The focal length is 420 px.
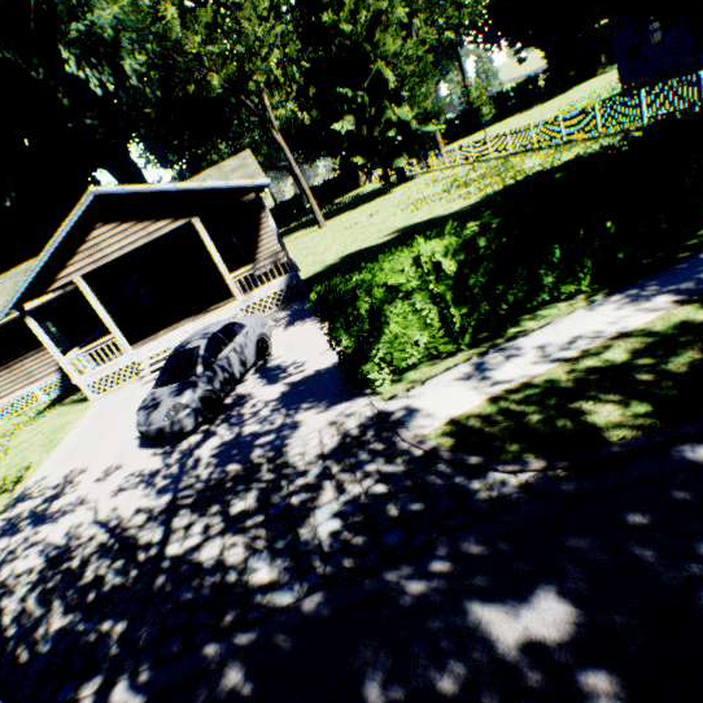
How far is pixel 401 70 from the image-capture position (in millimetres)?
34209

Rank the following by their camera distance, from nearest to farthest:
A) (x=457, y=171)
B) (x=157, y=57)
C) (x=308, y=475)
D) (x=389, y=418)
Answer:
1. (x=308, y=475)
2. (x=389, y=418)
3. (x=157, y=57)
4. (x=457, y=171)

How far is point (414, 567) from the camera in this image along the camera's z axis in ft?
14.2

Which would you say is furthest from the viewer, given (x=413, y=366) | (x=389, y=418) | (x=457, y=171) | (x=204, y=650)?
(x=457, y=171)

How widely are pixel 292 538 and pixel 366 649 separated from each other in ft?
6.06

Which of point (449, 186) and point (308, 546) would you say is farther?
point (449, 186)

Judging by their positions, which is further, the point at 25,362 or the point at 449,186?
the point at 449,186

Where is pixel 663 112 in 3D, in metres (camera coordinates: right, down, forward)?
(13.28, -10.18, 19.06)

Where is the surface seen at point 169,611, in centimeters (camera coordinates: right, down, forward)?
(-233, 332, 503)

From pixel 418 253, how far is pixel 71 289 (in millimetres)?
19414

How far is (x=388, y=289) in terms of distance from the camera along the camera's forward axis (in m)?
7.60

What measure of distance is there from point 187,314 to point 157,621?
54.2ft

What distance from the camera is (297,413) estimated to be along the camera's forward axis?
8463 millimetres

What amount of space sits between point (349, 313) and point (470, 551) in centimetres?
424

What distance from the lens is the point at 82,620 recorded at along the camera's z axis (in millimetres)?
5441

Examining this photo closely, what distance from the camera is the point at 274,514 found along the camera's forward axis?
19.2ft

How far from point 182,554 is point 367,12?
134 ft

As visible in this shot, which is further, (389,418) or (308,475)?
(389,418)

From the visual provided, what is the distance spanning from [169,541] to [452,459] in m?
4.57

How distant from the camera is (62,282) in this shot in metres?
15.1

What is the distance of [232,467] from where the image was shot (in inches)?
299

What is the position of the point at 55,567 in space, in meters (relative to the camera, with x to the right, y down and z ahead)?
(-5.33, 3.89, 6.99)

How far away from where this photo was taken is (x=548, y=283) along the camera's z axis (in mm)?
7546
